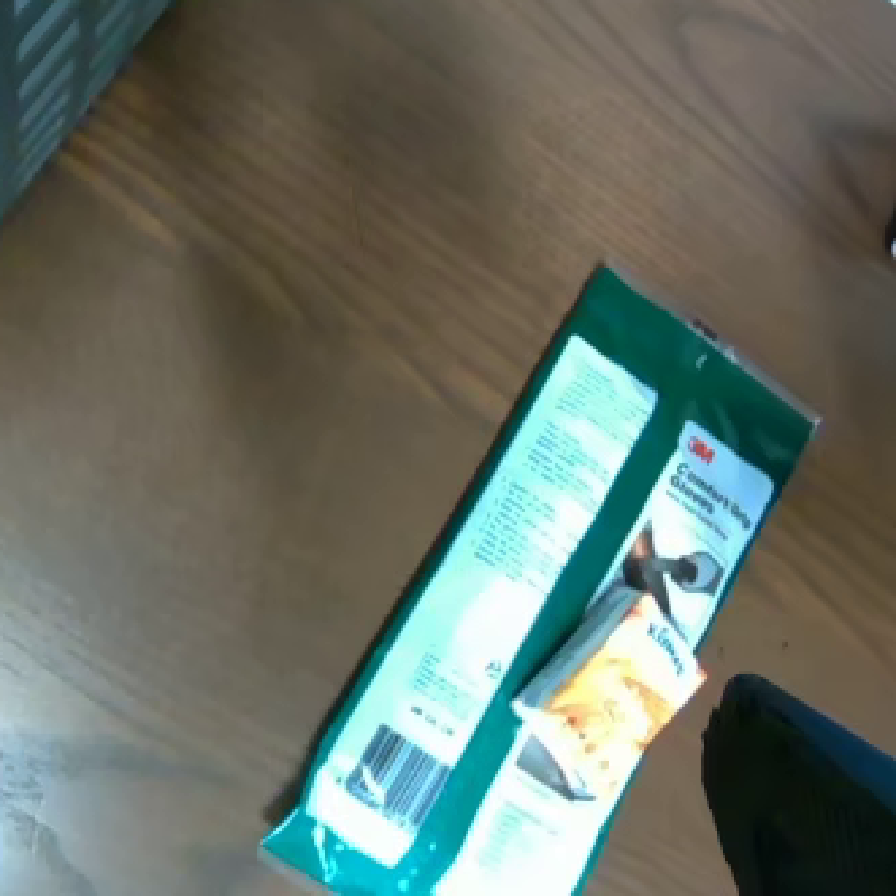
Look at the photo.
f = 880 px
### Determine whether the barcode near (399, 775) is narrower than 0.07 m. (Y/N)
Y.

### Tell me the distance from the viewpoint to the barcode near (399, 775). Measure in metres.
Around 0.360 m.

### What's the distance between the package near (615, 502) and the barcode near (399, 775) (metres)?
Around 0.154 m.

